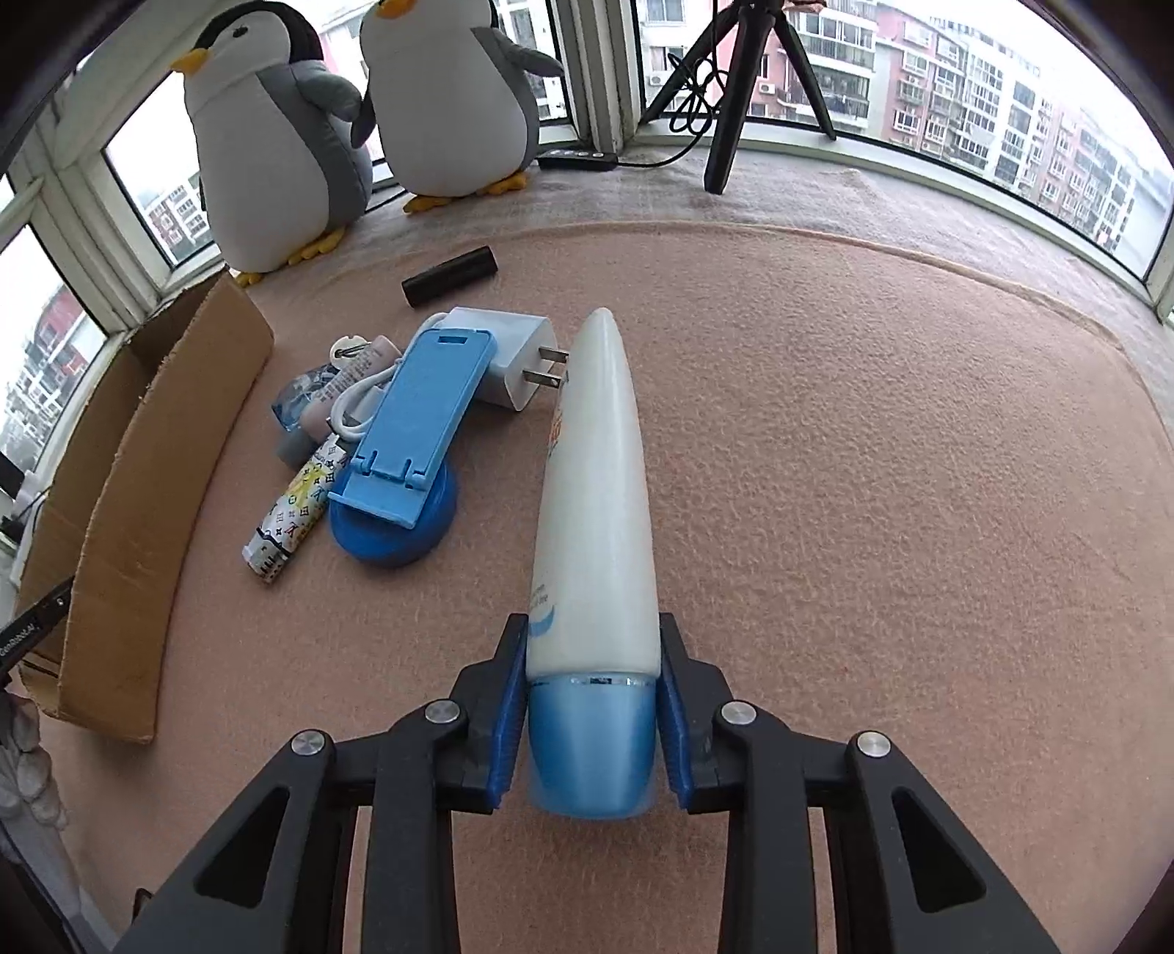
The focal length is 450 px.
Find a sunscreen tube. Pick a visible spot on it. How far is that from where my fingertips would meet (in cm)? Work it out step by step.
Where the fingertips would meet: at (593, 634), depth ≈ 12.9 cm
Sunscreen tube: at (595, 514), depth ≈ 11.1 cm
Ahead = object depth - fingertip depth = 11.1 - 12.9 = -1.8 cm
Right of the fingertips ≈ 0.0 cm
Down from the fingertips ≈ -3.5 cm
Distance = √(ahead² + right² + down²) = √((-1.8)² + 0.0² + (-3.5)²) = 3.9 cm
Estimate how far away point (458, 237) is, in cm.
25.5
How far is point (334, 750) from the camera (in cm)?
6.6
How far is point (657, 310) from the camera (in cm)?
19.0
